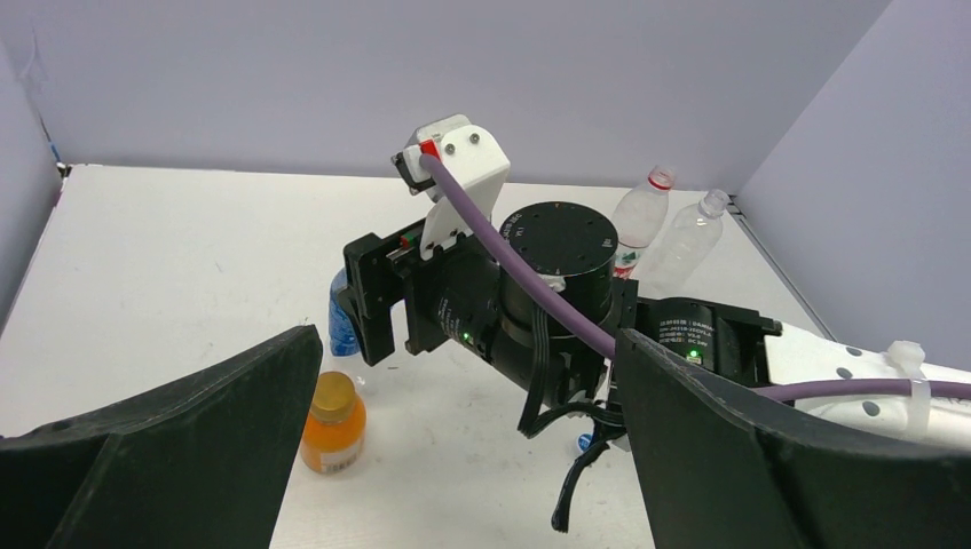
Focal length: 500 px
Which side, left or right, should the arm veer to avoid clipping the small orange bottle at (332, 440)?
right

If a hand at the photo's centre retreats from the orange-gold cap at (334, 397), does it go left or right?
right

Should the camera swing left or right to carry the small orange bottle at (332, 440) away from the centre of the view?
right

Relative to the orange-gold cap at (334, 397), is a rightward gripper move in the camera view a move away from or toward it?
away from

